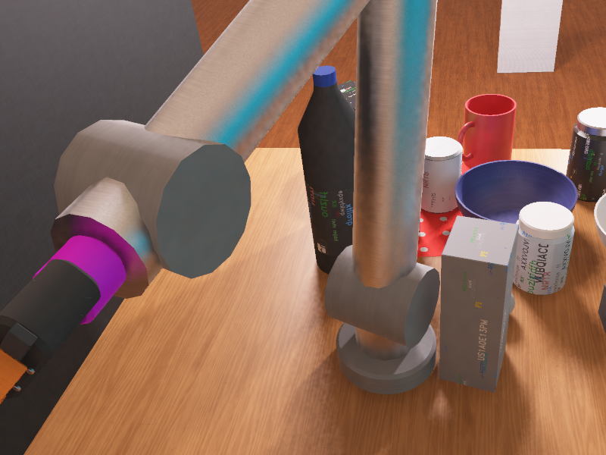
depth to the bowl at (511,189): 1001 millimeters
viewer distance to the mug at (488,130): 1045 millimeters
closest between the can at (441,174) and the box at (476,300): the box
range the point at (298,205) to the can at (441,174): 264 millimeters
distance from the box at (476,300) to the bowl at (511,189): 417 millimeters
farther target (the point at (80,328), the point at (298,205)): the point at (298,205)
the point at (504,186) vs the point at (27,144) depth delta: 287 millimeters
